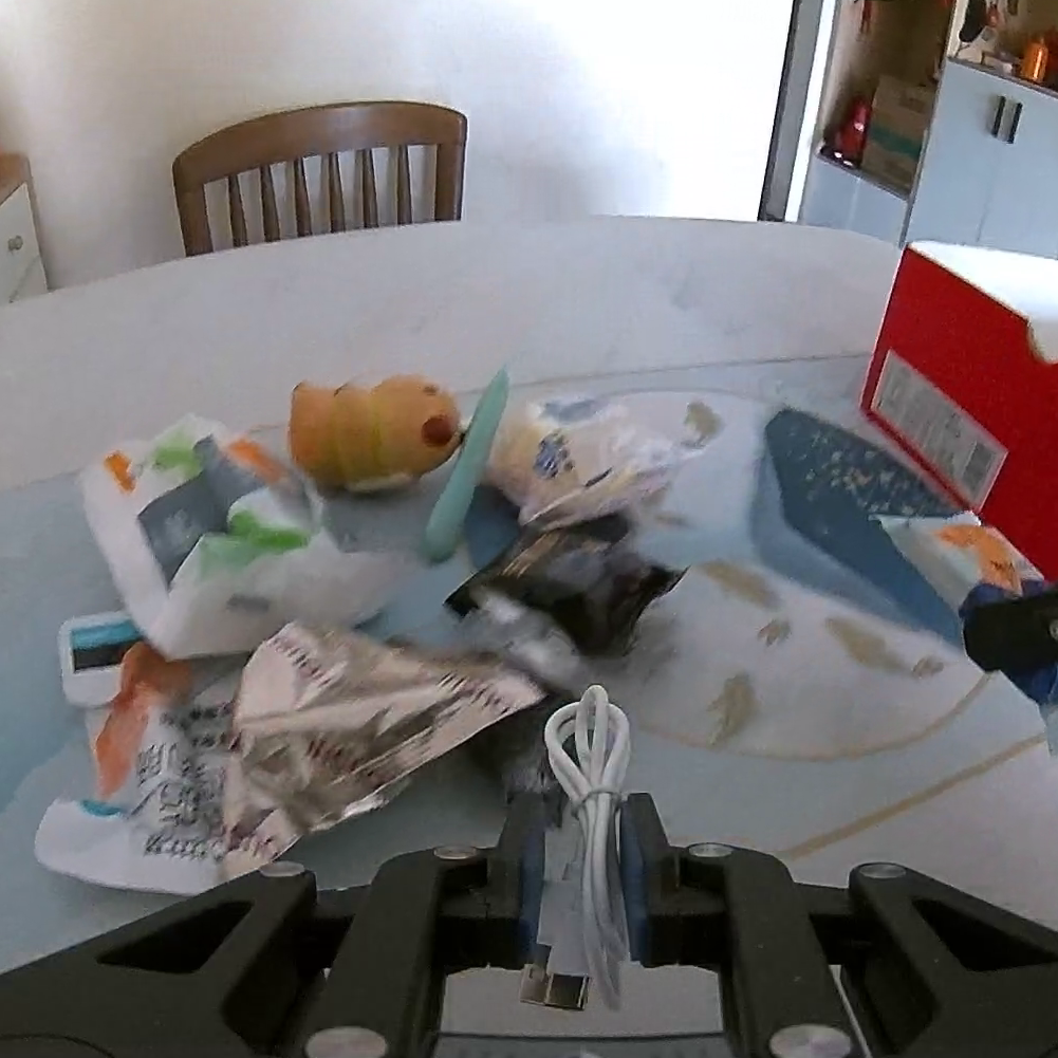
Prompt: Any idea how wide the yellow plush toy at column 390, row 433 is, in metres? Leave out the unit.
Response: 0.042

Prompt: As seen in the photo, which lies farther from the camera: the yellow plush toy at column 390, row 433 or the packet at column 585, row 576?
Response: yellow plush toy

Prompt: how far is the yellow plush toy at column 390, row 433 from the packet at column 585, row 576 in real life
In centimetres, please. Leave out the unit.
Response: 11.0

